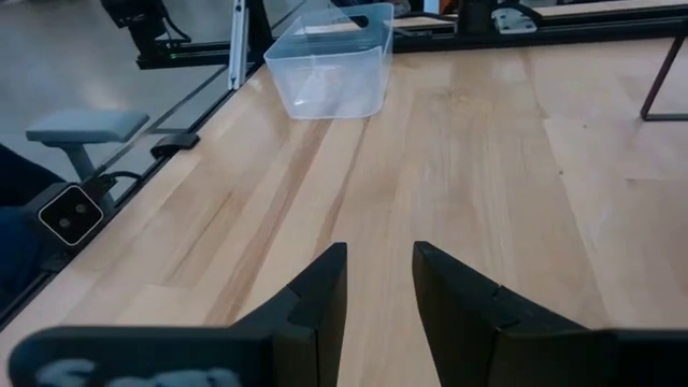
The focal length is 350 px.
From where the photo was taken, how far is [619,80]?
412mm

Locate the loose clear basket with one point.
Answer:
(327,65)

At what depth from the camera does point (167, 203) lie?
0.357 meters

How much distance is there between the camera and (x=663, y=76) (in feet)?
1.039

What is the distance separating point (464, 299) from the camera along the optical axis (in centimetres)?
6.9

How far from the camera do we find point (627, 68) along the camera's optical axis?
1.407 ft

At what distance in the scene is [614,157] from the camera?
312 mm

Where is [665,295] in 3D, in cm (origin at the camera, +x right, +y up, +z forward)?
(19.9, -6.0, 21.4)

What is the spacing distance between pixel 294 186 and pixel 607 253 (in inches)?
10.36

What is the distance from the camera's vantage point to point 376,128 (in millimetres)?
407

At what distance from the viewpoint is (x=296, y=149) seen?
39.8cm

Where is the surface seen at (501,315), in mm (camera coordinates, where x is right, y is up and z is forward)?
(28, -21, 62)

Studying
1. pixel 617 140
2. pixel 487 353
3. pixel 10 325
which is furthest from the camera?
pixel 617 140

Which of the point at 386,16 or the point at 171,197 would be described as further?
the point at 386,16

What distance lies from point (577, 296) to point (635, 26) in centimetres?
47.4

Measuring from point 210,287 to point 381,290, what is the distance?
0.433ft

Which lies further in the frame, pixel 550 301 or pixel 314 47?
pixel 314 47
